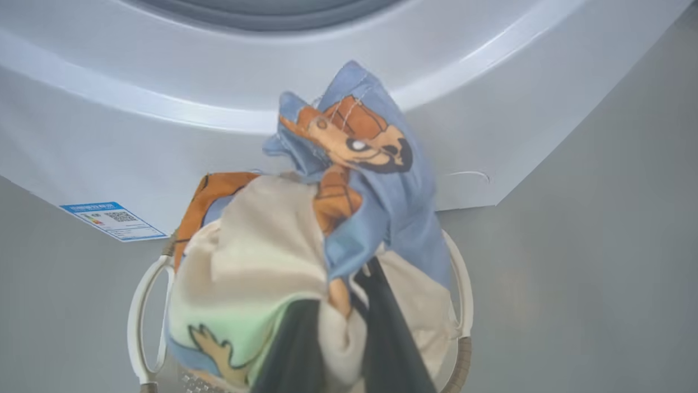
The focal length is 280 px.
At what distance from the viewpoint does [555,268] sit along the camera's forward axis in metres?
0.40

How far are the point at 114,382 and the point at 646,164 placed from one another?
94.0 cm

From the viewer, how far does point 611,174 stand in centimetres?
47.7

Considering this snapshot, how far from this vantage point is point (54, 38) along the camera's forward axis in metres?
0.16

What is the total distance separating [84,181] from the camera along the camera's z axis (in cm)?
26.0

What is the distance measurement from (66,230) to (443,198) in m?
0.61

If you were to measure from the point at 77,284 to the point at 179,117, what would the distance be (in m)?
0.39

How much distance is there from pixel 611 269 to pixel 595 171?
19.0 centimetres

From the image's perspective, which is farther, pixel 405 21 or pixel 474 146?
pixel 474 146

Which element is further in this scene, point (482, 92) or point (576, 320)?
point (576, 320)

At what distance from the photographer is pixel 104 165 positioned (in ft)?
0.80

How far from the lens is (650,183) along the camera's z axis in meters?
0.47

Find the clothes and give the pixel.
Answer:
[380, 181]

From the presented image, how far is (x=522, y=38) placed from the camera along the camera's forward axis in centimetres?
18.9

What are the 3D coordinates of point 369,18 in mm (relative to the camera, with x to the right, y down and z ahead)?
(14, -123, 184)

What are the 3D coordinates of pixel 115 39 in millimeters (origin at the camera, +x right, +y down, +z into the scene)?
(-154, -103, 169)

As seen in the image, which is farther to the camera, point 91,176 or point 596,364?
point 596,364

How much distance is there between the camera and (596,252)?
0.41 meters
